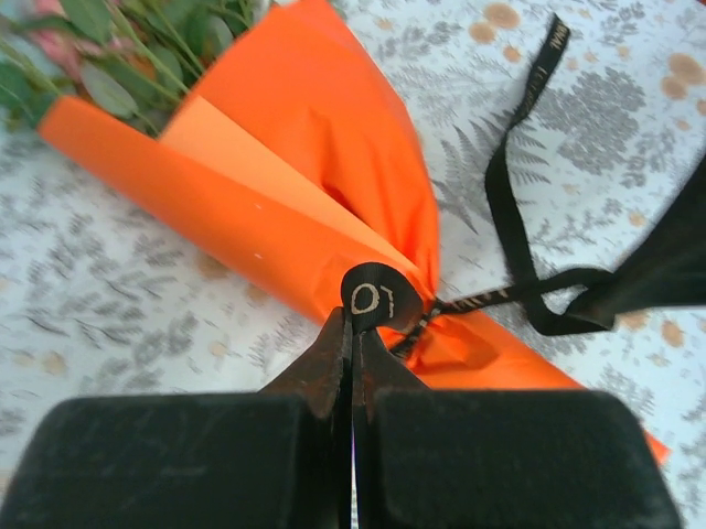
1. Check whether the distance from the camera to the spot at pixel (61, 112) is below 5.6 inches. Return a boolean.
False
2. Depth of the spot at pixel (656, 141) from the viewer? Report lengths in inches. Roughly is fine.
Close to 17 inches.
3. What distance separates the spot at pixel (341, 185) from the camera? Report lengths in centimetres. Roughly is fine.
About 28 centimetres from the camera.
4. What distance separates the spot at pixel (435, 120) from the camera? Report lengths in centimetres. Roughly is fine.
39 centimetres from the camera.
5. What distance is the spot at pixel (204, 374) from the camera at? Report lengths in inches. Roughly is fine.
That's 11 inches.
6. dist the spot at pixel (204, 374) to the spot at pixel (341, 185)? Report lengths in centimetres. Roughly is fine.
15 centimetres or so.
